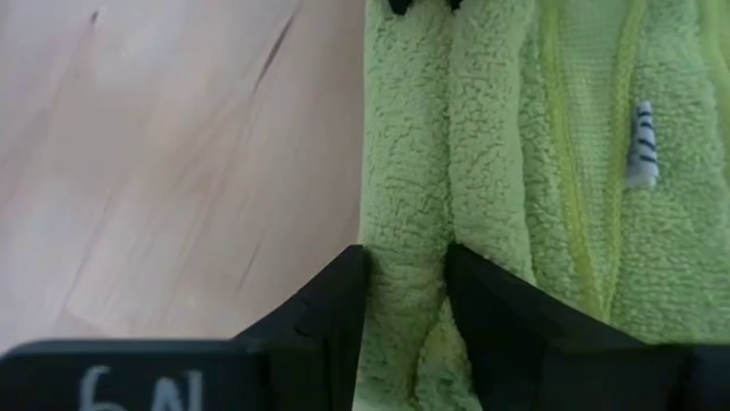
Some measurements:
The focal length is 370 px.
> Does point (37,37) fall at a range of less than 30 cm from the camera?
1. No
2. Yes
2
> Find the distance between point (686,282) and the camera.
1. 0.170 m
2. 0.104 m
2
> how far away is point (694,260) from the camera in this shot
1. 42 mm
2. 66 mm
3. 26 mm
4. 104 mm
4
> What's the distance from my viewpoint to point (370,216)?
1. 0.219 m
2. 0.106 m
2
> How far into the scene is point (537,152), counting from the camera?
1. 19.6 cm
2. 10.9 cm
2
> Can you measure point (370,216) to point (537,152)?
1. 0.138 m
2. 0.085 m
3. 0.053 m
3
